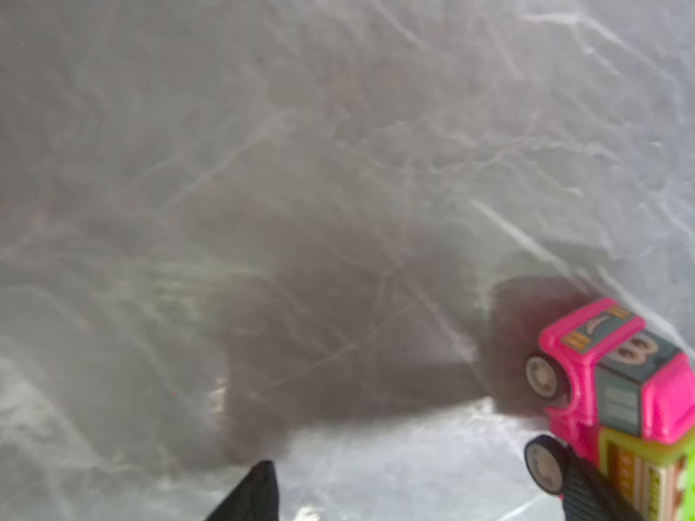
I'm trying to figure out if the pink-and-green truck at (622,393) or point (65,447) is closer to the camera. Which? The pink-and-green truck at (622,393)
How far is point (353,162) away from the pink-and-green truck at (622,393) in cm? About 7.5 centimeters
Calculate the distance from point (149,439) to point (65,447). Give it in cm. About 1.8 centimeters
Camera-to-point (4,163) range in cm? About 9.6 centimeters
